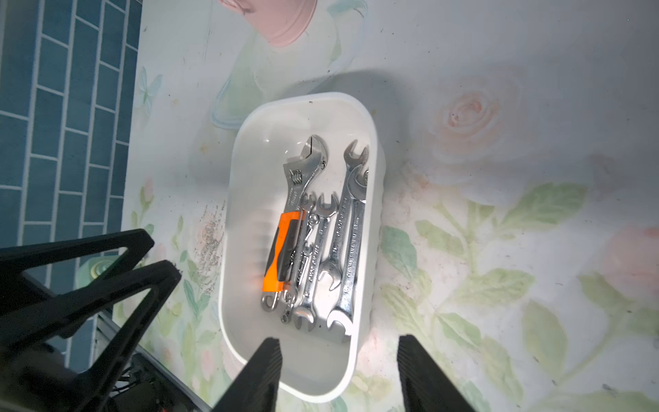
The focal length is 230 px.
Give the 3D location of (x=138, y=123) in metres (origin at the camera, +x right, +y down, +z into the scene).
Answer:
(-0.441, -0.186, 0.529)

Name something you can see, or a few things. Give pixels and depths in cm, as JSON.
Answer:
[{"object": "box", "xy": [229, 214], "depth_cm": 25.6}]

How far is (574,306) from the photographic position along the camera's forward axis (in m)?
0.167

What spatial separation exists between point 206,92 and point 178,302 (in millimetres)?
349

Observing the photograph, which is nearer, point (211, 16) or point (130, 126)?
point (211, 16)

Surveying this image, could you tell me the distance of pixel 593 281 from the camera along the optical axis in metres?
0.163

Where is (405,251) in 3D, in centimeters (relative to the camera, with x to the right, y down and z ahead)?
(7.3, 3.7, 22.6)

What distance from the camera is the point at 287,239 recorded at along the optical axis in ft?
0.902

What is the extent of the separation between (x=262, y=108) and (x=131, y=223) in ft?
1.613

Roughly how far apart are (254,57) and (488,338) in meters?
0.425

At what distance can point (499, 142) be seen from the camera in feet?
0.634

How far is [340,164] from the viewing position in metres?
0.264

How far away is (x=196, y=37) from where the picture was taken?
428 millimetres

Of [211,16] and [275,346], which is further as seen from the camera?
[211,16]

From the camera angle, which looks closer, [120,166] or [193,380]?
[193,380]

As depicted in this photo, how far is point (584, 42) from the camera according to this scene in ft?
0.563

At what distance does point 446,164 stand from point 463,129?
3.2cm

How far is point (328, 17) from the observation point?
11.17 inches
